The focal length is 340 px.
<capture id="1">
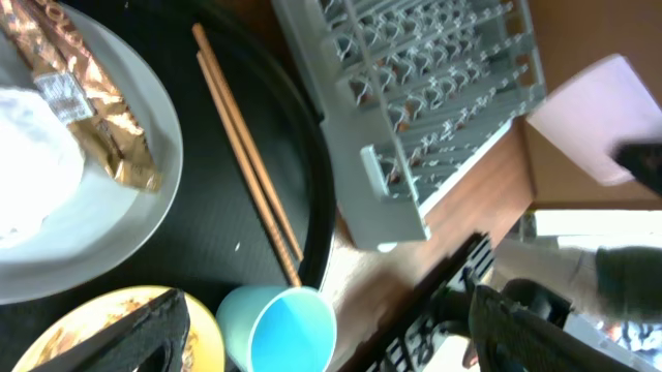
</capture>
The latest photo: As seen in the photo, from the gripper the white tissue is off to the left.
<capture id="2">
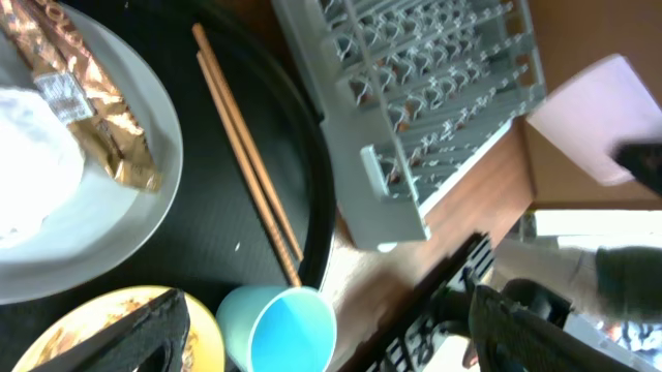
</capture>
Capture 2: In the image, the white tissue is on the left.
